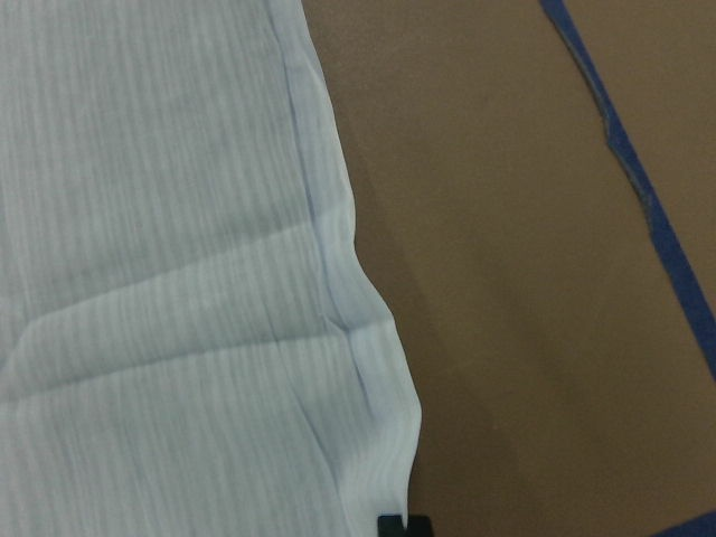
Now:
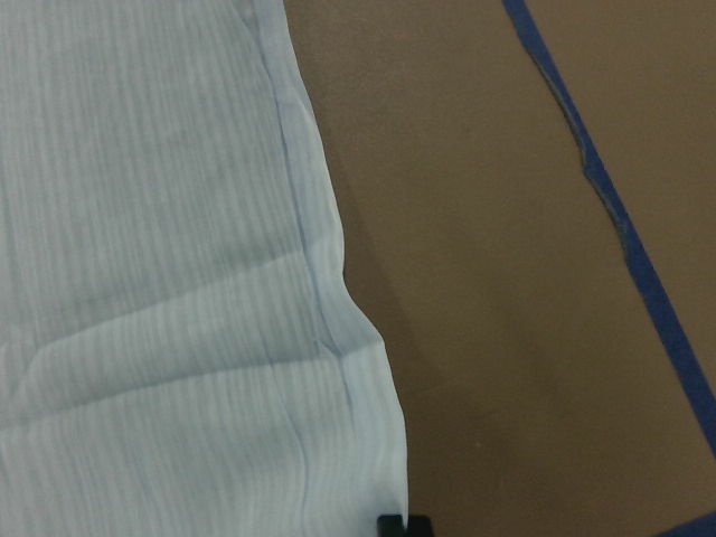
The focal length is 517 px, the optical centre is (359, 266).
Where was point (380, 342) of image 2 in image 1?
[391, 319]
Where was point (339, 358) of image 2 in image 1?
[348, 335]
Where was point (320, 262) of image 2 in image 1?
[330, 234]
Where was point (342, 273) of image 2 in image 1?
[353, 245]
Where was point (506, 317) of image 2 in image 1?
[526, 294]
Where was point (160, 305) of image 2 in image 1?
[159, 278]
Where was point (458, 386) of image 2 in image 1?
[475, 366]
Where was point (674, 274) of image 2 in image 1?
[702, 252]
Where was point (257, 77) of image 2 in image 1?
[265, 40]
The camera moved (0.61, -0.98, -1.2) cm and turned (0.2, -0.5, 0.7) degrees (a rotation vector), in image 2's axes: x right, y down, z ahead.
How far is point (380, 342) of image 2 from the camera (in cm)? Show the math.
In image 1: (391, 319)
Lens distortion: small
With the camera's turn undone = (391, 319) rotated by (-0.2, 0.5, -0.7) degrees = (396, 320)
Shift in y = 320 − 342 = -22 px
Pixels from centre = 320 − 266 = 54 px
Depth = (focal length × move down − pixels from centre × move ahead) / shift = (517 × (-0.98) − 54 × (-1.2)) / (-22) = (-506.66 − (-64.8)) / (-22) = -441.86 / (-22) = 20.1 cm
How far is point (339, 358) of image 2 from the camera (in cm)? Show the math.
In image 1: (348, 335)
Lens distortion: small
With the camera's turn undone = (348, 335) rotated by (-0.2, 0.5, -0.7) degrees = (353, 337)
Shift in y = 337 − 358 = -21 px
Pixels from centre = 337 − 266 = 71 px
Depth = (focal length × move down − pixels from centre × move ahead) / shift = (517 × (-0.98) − 71 × (-1.2)) / (-21) = (-506.66 − (-85.2)) / (-21) = -421.46 / (-21) = 20.1 cm
